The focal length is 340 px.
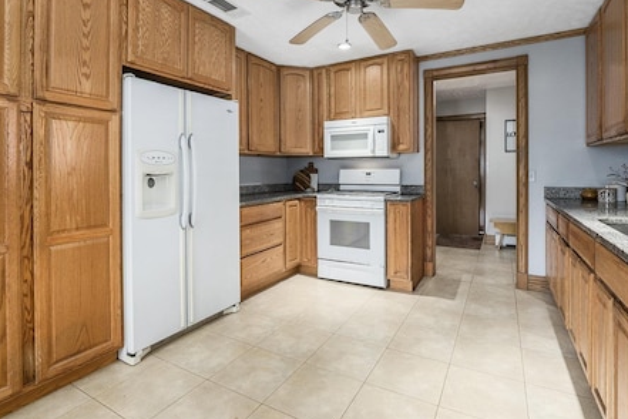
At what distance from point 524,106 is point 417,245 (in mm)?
1680

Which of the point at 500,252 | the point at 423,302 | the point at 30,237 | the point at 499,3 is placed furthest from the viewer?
the point at 500,252

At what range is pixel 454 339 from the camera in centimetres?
234

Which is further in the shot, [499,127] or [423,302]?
[499,127]

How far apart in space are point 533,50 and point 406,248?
2.20m

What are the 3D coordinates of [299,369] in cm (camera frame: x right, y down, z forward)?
(-8, 91, 208)

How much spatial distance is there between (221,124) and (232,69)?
0.57 metres

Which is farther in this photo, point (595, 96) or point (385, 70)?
point (385, 70)

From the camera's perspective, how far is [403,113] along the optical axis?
3.32 metres

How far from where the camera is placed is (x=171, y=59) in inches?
88.6

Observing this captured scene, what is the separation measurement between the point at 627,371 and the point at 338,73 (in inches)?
131

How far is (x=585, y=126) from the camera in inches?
110

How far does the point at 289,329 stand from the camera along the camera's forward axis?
8.40 feet

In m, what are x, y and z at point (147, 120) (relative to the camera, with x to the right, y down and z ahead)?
(-1.01, -0.56, 2.05)

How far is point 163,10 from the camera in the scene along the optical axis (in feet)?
7.10

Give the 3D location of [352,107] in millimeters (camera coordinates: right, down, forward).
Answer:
(431, -1146, 3601)

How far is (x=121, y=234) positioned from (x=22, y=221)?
1.56 ft

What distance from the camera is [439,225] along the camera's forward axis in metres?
5.76

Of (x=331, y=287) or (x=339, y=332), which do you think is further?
(x=331, y=287)

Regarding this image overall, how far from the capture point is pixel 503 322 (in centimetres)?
255

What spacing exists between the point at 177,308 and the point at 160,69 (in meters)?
1.59

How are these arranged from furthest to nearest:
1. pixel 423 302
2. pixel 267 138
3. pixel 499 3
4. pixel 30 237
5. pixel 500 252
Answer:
pixel 500 252 > pixel 267 138 > pixel 423 302 > pixel 499 3 > pixel 30 237

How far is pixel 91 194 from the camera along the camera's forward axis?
1932 millimetres
